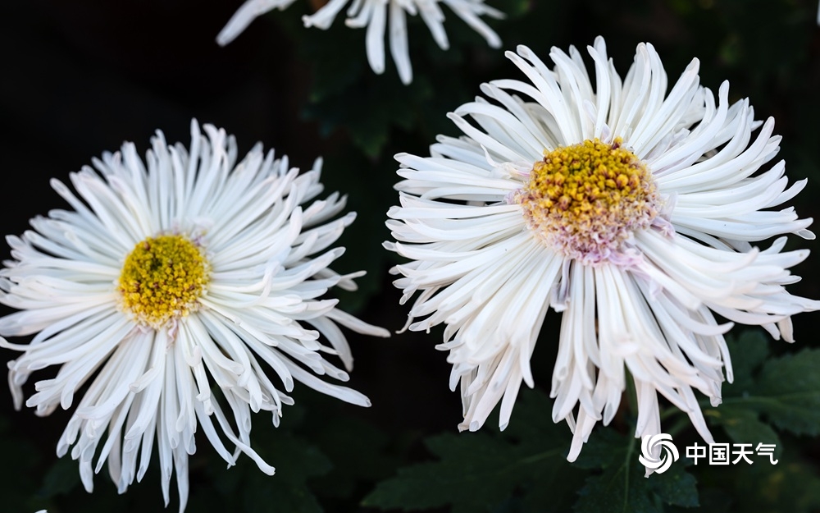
(1) Nearer to camera: the surface at (144, 222), or the flower disc florets seen at (589, 199)?
Solution: the flower disc florets seen at (589, 199)
(2) What's the z-distance of the surface at (374, 204) from the camera (inches)? Roughly is fine.
Solution: around 12 inches
(3) What's the camera's distance to the surface at (625, 96) (inches)? Roughly is fine.
Solution: around 9 inches
